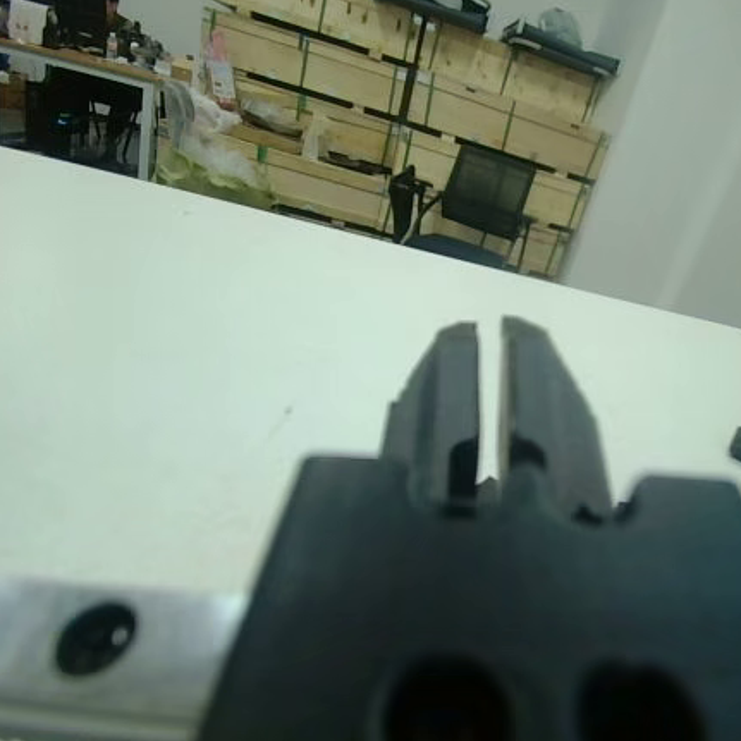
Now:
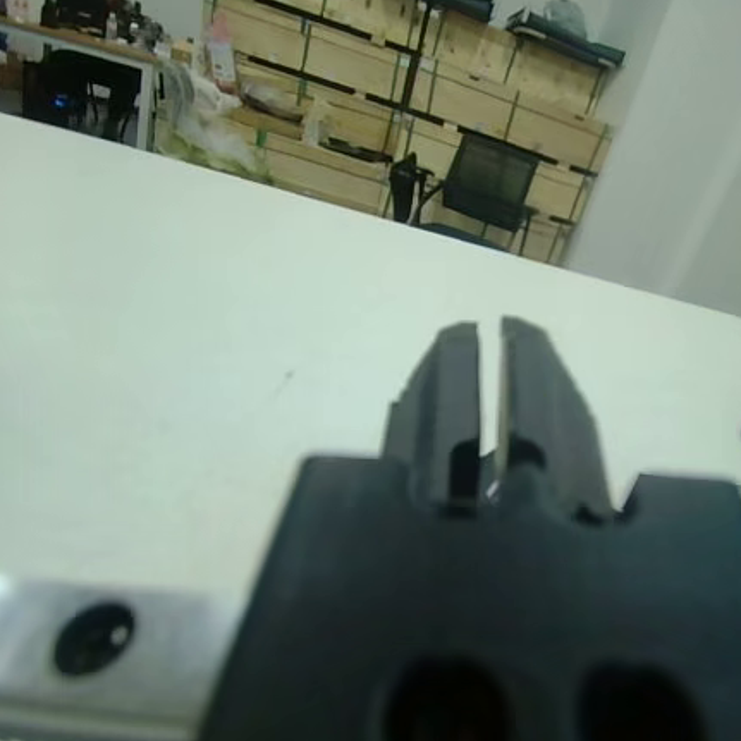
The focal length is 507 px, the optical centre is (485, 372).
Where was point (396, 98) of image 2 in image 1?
[394, 111]
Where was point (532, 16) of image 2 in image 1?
[527, 27]
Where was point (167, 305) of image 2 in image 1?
[169, 341]
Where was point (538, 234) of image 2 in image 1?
[538, 242]
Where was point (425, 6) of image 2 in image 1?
[421, 19]
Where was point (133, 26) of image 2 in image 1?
[133, 45]
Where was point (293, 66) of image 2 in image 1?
[291, 81]
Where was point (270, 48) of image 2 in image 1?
[269, 65]
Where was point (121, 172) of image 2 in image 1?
[123, 203]
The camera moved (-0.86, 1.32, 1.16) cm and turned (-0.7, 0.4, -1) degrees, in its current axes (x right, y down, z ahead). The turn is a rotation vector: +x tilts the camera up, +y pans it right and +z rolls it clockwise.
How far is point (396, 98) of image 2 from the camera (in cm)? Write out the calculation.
In image 1: (394, 111)
Lens distortion: small
With the camera's turn undone = (394, 111) rotated by (0.7, -0.4, 1) degrees = (394, 101)
Shift in y = 101 - 98 = 3 px, too small to triangulate
Depth ≈ 287.8 cm
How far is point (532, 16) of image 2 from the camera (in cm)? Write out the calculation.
In image 1: (527, 27)
Lens distortion: small
With the camera's turn undone = (527, 27) rotated by (0.7, -0.4, 1) degrees = (530, 19)
Shift in y = 19 - 16 = 3 px, too small to triangulate
Depth ≈ 277.2 cm
